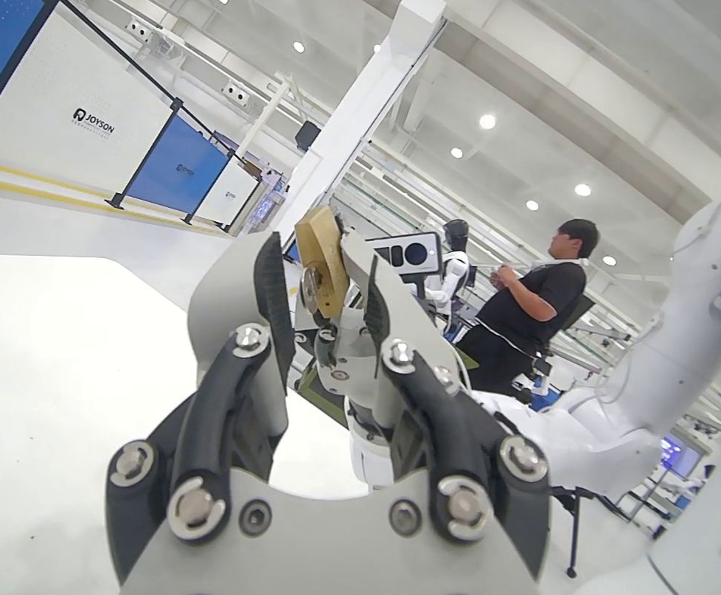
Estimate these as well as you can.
Which sits further from the lens, the spot at (559, 16) or the brass padlock at pixel (323, 248)?
=> The spot at (559, 16).
How far away does the spot at (3, 520) sit from the point where this was shot?
=> About 213 mm.
does the spot at (279, 328) sit further than 200 mm away from the lens
=> No.
depth from camera for the spot at (225, 57)
=> About 6273 mm.
How far are the brass padlock at pixel (323, 248) and the spot at (216, 545) from each other?
=> About 107 mm.
Camera-wise, the spot at (216, 545) or the spot at (556, 307), which is closer?
=> The spot at (216, 545).
Give me the depth of the spot at (301, 543).
=> About 66 mm.
